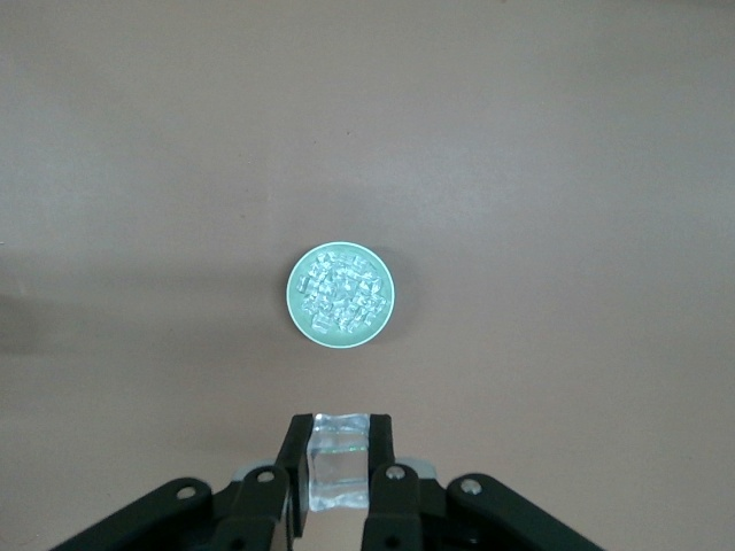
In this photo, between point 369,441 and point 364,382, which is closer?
point 369,441

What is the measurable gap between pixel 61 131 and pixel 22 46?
0.362 ft

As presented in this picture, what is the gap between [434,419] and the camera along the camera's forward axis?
633 millimetres

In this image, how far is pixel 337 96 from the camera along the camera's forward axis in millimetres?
578

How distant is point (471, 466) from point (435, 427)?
81 millimetres

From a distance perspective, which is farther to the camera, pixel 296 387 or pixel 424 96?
pixel 296 387

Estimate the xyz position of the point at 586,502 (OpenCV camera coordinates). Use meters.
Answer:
(0.322, 0.335, 0.655)

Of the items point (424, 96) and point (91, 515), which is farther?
point (91, 515)

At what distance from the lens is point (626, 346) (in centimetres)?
62.8

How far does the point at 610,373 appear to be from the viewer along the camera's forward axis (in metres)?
0.632

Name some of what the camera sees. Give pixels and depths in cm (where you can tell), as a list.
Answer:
- pale green bowl (294, 296): 57.0 cm
- clear ice cube (340, 472)

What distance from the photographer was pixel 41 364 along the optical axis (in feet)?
1.996

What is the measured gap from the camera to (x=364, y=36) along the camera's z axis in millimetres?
570

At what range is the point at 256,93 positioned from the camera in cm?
57.5

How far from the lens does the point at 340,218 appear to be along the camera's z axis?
0.596m

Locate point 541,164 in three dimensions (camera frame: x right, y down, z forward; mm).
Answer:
(230, -151, 595)

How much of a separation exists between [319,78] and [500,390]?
492 millimetres

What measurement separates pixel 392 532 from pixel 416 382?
21.66 inches
